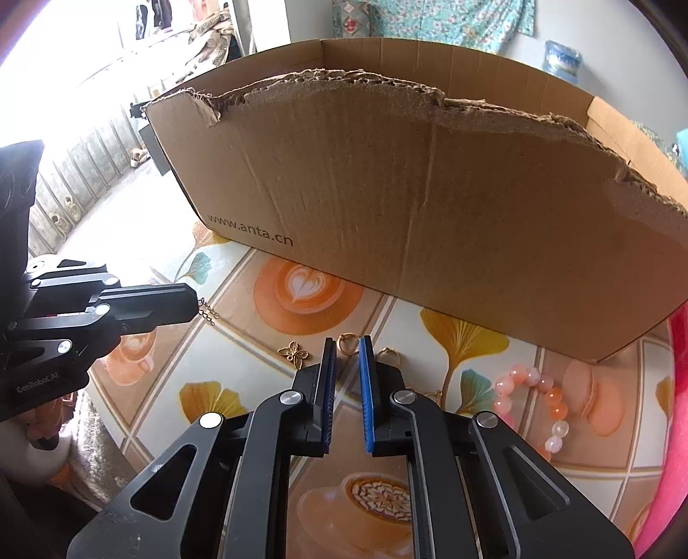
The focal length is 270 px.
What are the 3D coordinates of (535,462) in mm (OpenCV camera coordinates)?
(49, 48, 45)

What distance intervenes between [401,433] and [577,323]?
0.098m

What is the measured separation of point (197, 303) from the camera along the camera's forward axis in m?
0.112

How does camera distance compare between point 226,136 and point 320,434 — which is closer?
point 320,434

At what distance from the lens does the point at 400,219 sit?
96mm

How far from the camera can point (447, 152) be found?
65mm

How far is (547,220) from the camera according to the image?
65mm

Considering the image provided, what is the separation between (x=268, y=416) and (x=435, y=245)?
85 mm

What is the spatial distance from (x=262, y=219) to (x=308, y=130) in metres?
0.072

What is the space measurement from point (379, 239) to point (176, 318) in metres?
0.103

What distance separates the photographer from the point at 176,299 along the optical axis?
4.10 inches

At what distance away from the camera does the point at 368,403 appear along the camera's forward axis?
7.9 cm

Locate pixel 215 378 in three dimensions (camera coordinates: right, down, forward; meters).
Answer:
(-0.075, 0.052, 0.124)

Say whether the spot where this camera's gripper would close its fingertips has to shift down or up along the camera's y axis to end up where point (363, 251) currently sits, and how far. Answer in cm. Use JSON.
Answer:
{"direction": "up", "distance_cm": 5.1}

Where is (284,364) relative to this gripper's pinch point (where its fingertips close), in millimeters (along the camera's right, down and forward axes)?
(-36, 5, -1)

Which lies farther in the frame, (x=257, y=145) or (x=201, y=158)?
(x=201, y=158)

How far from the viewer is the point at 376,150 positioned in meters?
0.075

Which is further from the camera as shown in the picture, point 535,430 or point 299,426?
point 535,430

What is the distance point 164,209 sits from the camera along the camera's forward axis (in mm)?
214

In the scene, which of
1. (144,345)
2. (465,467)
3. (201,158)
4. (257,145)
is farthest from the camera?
(144,345)

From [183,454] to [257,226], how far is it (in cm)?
12.6

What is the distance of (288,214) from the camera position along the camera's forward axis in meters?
0.124

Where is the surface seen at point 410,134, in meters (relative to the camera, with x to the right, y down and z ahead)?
(0.017, -0.042, 0.065)

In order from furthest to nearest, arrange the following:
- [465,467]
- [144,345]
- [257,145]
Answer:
[144,345] > [257,145] > [465,467]

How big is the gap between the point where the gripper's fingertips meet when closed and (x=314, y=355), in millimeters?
20

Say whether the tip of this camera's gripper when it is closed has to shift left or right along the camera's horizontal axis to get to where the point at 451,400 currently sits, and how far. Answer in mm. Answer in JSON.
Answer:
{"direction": "right", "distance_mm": 47}
